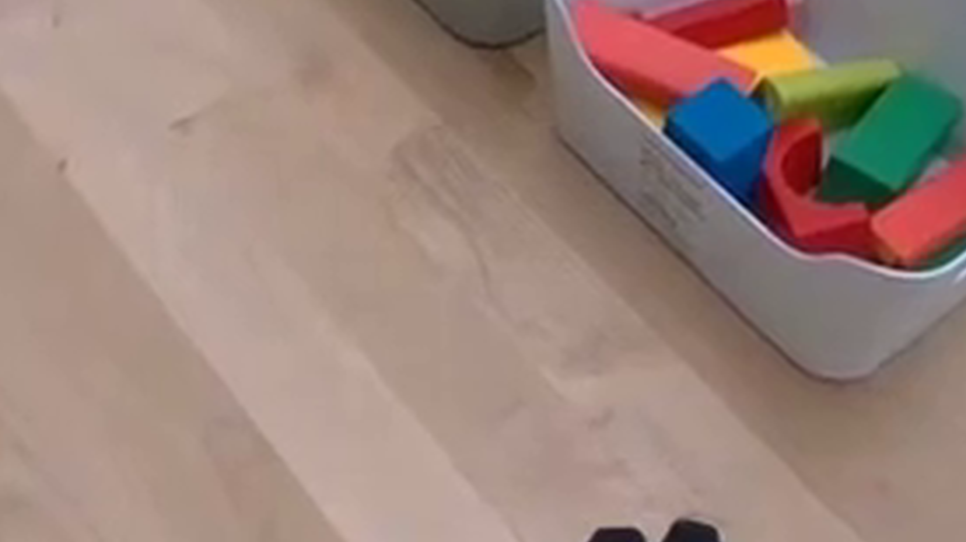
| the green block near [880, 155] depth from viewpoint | 44.5 centimeters |
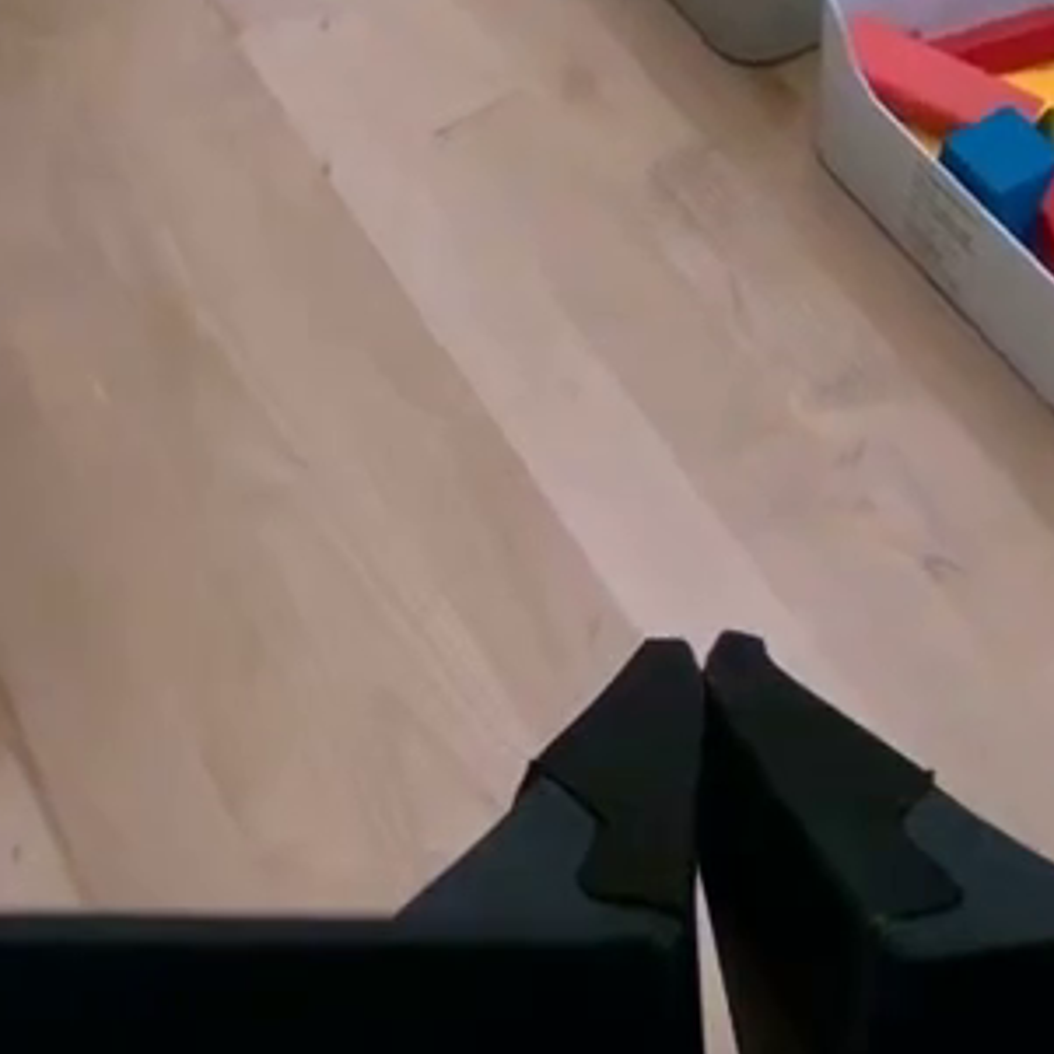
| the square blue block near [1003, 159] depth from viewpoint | 38.4 centimeters |
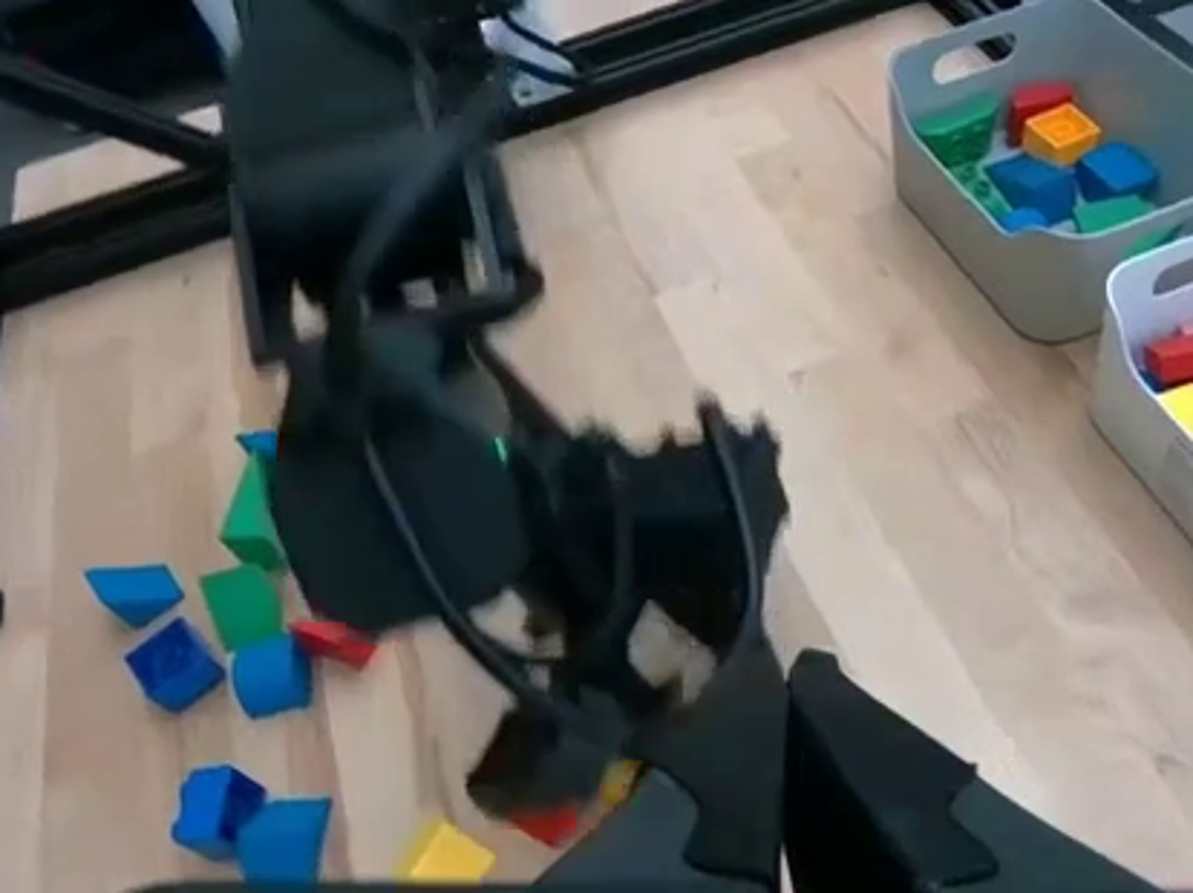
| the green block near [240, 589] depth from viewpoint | 46.6 centimeters |
